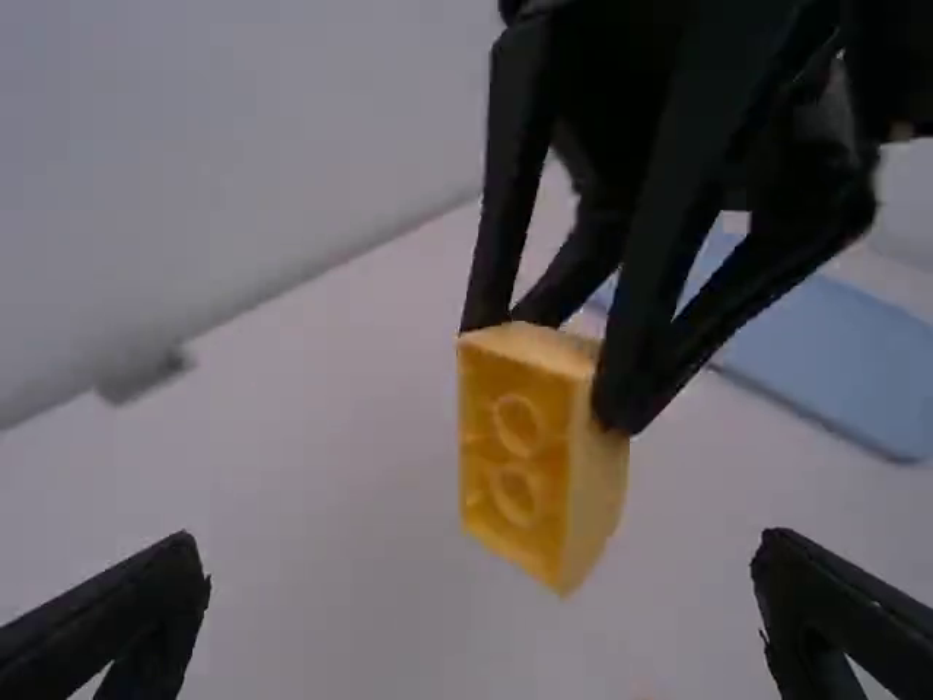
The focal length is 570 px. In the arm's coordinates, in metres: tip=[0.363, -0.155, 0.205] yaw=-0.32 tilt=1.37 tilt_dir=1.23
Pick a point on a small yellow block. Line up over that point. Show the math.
Small yellow block: at (516, 481)
Spot straight below the gripper: below the picture
Gap right in the picture ≈ 0.007 m
Gap up in the picture ≈ 0.019 m
Picture right, in the arm's axes = (cos(yaw), sin(yaw)) = (cos(-0.32), sin(-0.32)) = (0.949, -0.315)
Picture up, in the arm's axes = (-sin(yaw), cos(yaw)) = (0.315, 0.949)
Move = gap right × picture right + gap up × picture up = 0.007 × (0.949, -0.315) + 0.019 × (0.315, 0.949) = (0.013, 0.016) m
Goal = tip + move = (0.363, -0.155) + (0.013, 0.016) = (0.376, -0.139) m
Distance to move = √(0.013² + 0.016²) = 0.021 m
Lined up before the move (within 0.02 m)? 0.021 ≥ 0.02, so no
